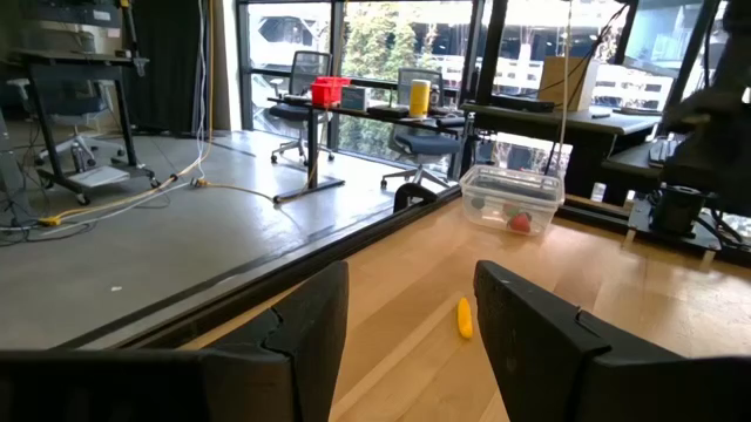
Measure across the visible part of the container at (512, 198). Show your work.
Real size ≈ 14.5 cm
Edge pixels: (463, 190), (556, 209)
Apparent size = sqrt((556 - 463)^2 + (209 - 190)^2) = 95 px
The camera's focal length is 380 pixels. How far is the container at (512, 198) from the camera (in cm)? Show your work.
Depth = focal length * real size / apparent size = 380 * 14.5 / 95 = 58.0 cm
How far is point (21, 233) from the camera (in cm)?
218.3
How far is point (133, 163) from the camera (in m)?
3.18
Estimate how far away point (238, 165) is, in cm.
374.6
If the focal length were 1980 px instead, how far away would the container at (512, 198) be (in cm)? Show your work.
Depth = focal length * real size / apparent size = 1980 * 14.5 / 95 = 302.2 cm
